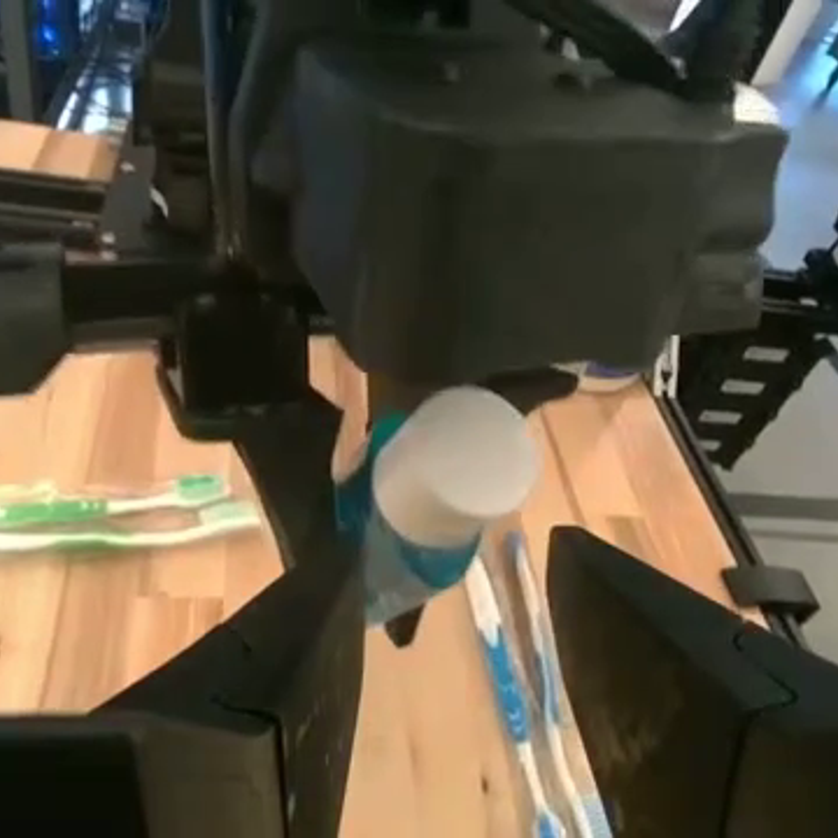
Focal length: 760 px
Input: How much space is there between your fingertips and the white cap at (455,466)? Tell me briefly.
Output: The gap from the gripper tips to the white cap at (455,466) is around 14 mm.
